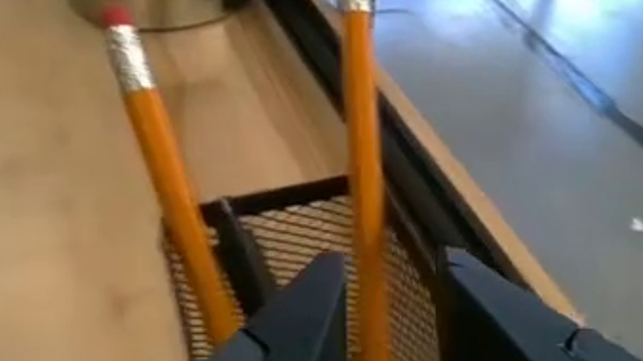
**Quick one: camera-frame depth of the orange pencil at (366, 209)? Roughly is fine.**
12 cm.

